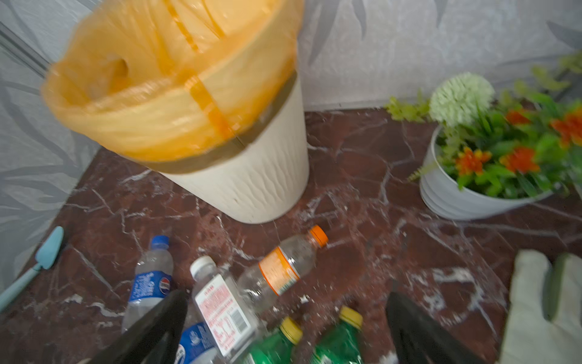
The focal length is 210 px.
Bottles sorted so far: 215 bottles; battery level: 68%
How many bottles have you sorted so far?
215 bottles

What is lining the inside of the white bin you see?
An orange plastic bag is in the white bin, folded over its rim.

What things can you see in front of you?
Lined bin, bottles, potted plant, cream cloth, light blue-handled item

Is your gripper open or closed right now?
Open

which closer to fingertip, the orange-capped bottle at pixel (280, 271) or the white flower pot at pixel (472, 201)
The orange-capped bottle

